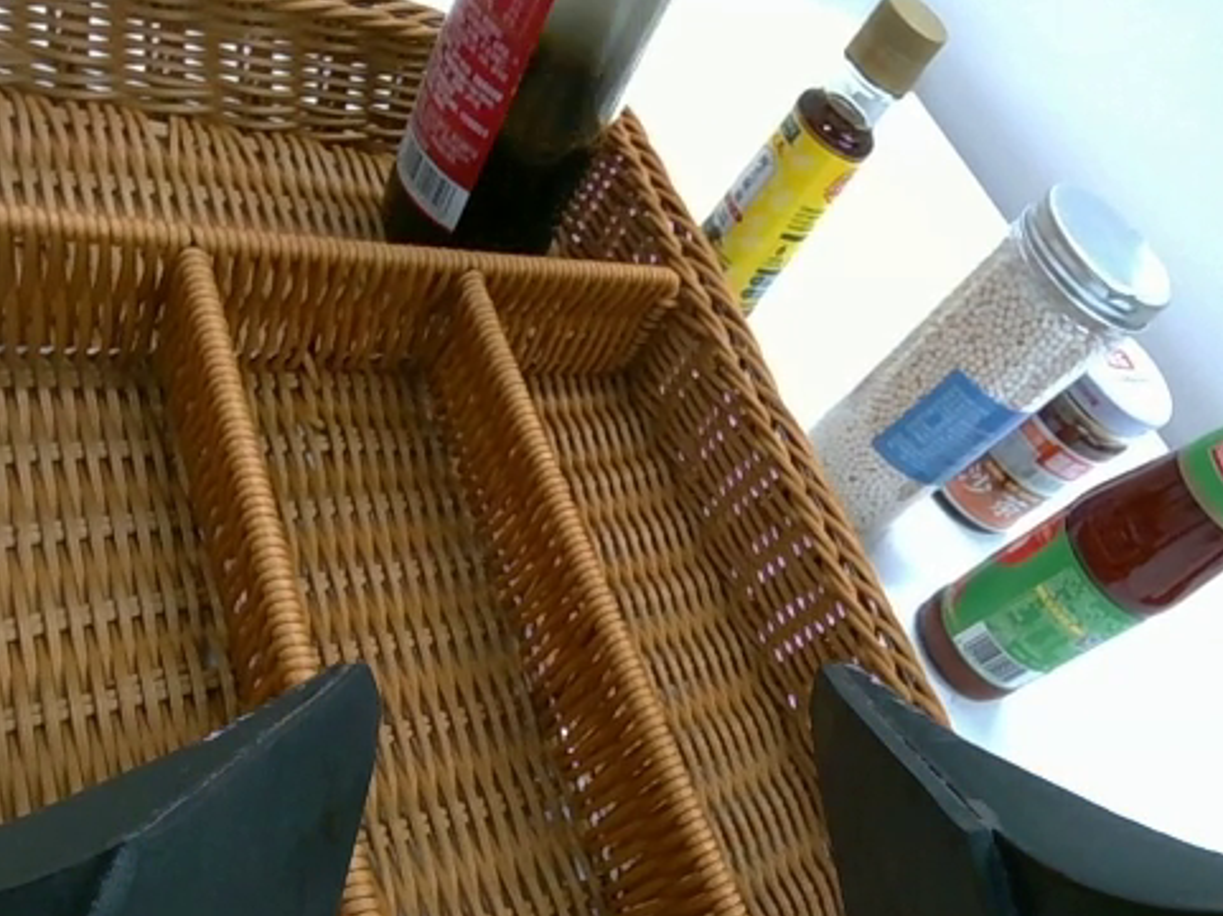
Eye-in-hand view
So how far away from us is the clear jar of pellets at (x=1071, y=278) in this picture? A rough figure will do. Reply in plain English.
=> Somewhere near 33 centimeters.
